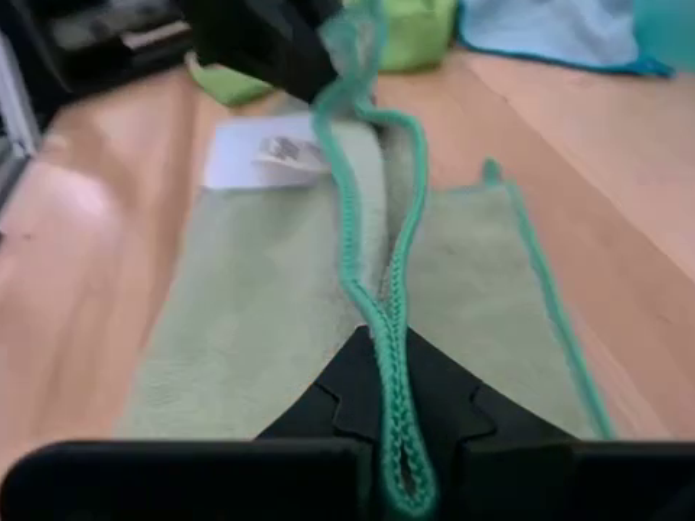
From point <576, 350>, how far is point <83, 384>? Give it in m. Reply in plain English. Looks like 0.235 metres.
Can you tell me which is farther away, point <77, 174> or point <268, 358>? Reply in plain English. Looks like point <77, 174>.
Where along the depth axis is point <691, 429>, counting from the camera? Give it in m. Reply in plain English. 0.159 metres from the camera.
